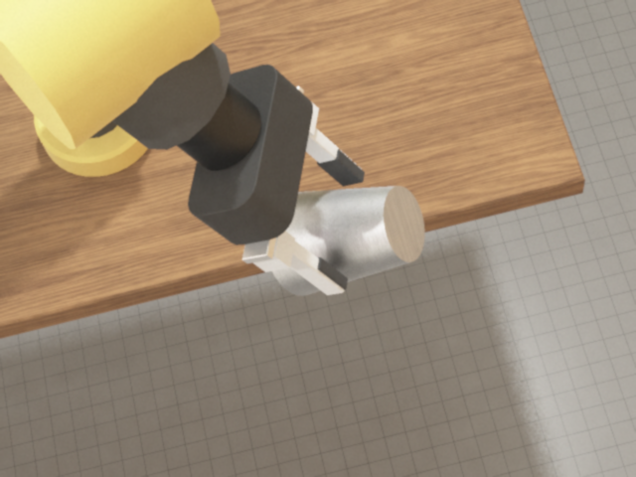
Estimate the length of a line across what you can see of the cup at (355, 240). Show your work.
True span: about 5.5 cm
Edge pixels: (353, 189), (358, 278)
Span in the image = sqrt((358 - 353)^2 + (278 - 189)^2) = 89 px
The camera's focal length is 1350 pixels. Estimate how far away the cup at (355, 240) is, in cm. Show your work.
Distance = focal length * true span / span in the image = 1350 * 5.5 / 89 = 83.4 cm
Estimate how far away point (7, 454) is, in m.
2.10
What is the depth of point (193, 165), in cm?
129.8
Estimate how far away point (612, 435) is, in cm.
201.8
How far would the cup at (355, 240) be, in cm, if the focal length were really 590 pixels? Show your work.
Distance = focal length * true span / span in the image = 590 * 5.5 / 89 = 36.5 cm
